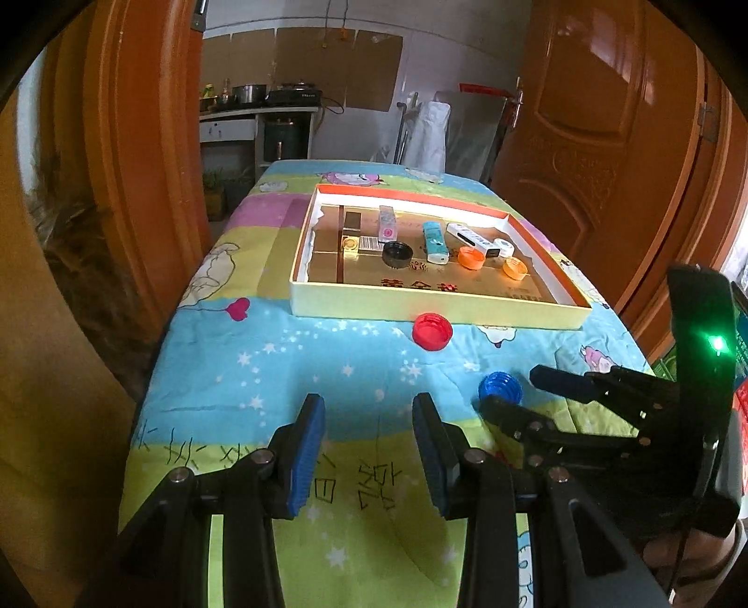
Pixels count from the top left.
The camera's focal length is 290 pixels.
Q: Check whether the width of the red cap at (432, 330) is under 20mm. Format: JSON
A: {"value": false}
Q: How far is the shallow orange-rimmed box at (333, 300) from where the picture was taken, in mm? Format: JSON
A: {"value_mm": 208}
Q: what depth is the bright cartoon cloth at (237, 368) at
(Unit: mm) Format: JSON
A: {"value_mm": 175}
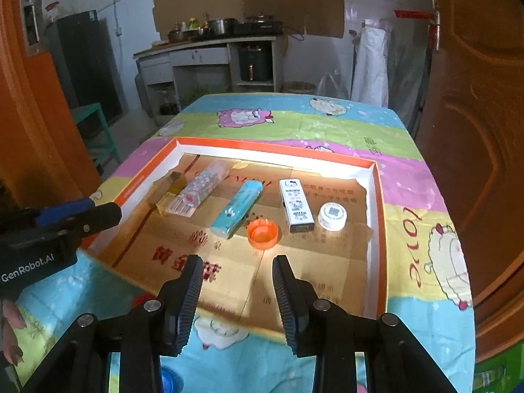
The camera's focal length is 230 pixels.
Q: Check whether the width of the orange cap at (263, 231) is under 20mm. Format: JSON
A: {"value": false}
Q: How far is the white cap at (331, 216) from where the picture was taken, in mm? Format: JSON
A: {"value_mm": 222}
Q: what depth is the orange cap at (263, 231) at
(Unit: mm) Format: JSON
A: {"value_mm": 223}
